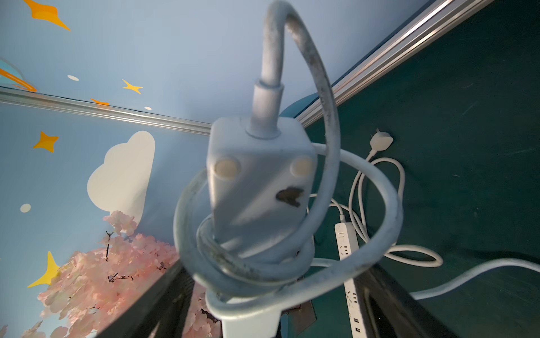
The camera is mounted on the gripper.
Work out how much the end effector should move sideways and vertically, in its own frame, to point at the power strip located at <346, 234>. In the tool frame, pointing the fingers straight at the power strip located at <346, 234> calls for a shift of 16.8 centimetres right and 23.9 centimetres down.
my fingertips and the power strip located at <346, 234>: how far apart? The power strip located at <346, 234> sits 38.3 centimetres from the gripper's fingertips.
